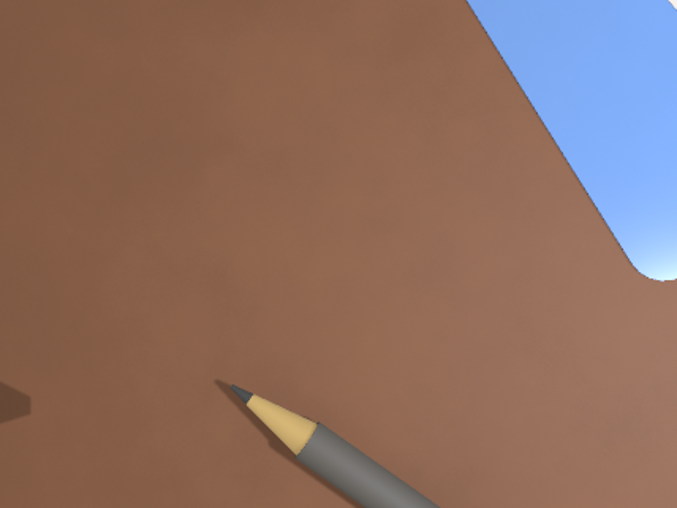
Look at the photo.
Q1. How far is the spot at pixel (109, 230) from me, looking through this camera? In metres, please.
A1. The depth is 0.256 metres.

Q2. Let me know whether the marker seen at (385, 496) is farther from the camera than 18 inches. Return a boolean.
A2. False

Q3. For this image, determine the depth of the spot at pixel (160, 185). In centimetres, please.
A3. Roughly 25.7 centimetres from the viewpoint.

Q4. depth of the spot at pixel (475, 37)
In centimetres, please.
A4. 25.7 centimetres, roughly.

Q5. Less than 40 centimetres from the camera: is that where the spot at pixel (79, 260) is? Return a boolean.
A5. True

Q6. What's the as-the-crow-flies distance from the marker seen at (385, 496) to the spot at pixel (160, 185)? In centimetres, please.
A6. Close to 15.7 centimetres.

